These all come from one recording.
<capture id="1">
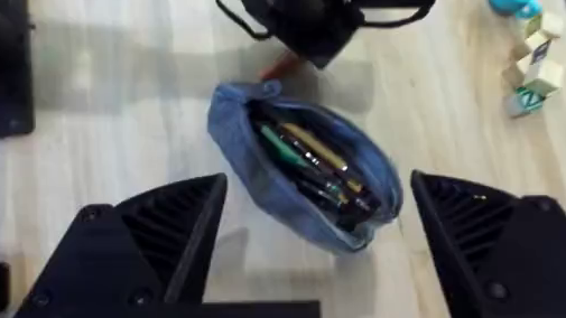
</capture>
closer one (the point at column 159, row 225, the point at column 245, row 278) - The point at column 159, row 225
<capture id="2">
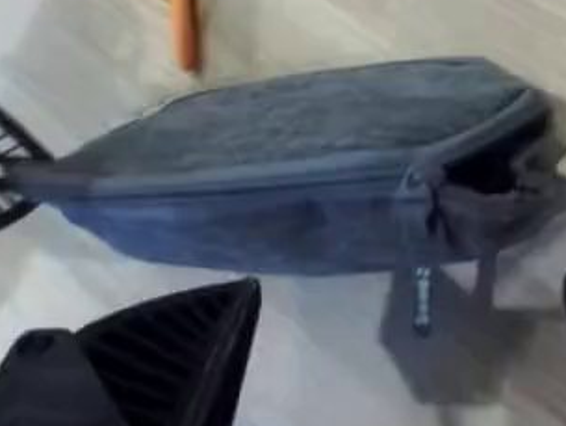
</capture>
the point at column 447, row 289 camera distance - 29.5 cm
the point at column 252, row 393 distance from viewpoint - 35.0 cm
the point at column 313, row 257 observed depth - 25.4 cm
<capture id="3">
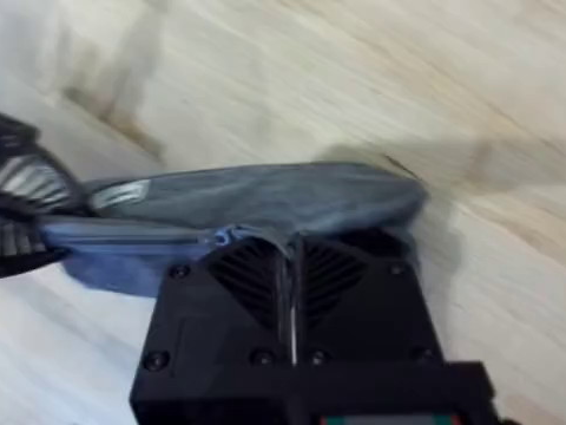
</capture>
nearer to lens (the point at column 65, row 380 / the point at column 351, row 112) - The point at column 351, row 112
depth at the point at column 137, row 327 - 34.0 cm
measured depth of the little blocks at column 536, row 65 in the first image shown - 47.5 cm
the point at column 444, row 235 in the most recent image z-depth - 30.1 cm
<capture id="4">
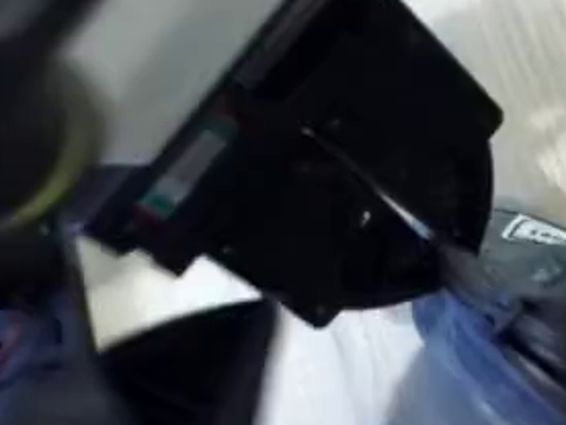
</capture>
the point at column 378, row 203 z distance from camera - 21.9 cm
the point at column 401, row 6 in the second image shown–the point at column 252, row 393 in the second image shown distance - 20.2 cm
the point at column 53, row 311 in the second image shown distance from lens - 41.9 cm
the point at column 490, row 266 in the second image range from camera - 28.5 cm
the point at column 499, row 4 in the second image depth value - 28.2 cm
